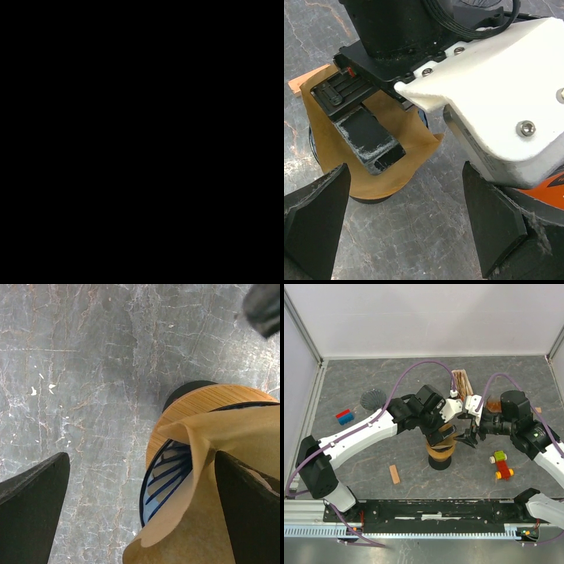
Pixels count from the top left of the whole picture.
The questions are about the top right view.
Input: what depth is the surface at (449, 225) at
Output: Looks like 0.385m.
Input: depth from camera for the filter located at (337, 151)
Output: It's about 0.186m away.
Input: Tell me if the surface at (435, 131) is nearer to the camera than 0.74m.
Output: yes
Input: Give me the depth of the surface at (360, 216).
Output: Its depth is about 0.363m.
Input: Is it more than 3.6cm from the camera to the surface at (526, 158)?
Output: yes
